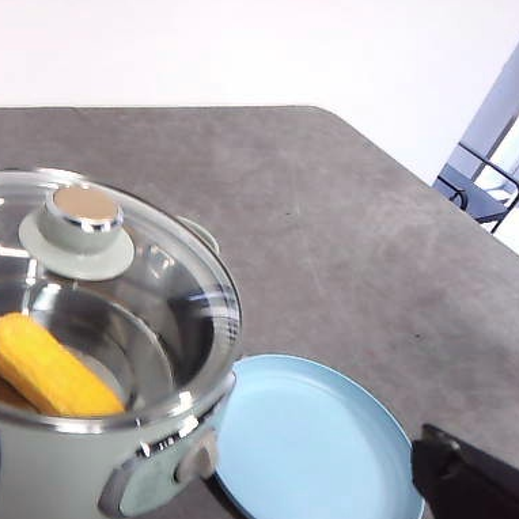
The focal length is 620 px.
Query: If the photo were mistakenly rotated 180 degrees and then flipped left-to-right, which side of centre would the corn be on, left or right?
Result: left
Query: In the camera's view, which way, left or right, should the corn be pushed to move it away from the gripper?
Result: left
